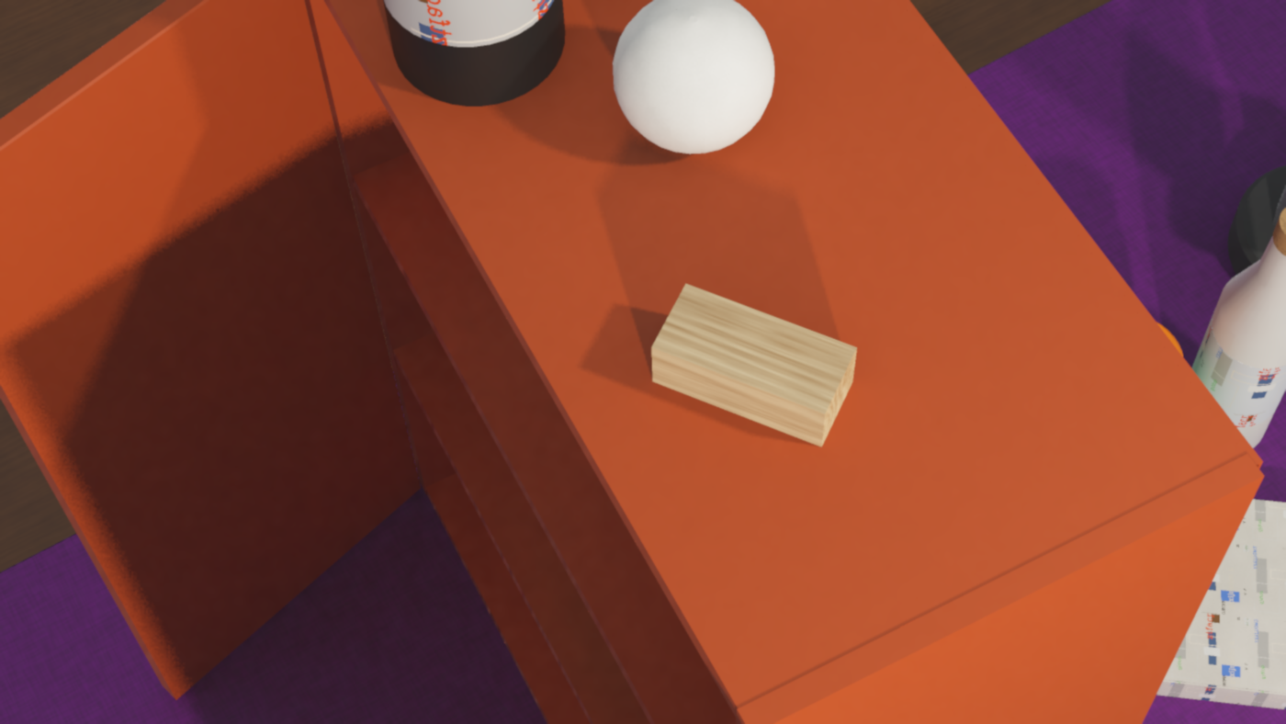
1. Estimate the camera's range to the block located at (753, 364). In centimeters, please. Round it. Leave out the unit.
81
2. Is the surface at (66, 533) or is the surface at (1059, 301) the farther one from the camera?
surface at (66, 533)
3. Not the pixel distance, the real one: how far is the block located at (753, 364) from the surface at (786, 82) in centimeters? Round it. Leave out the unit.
16
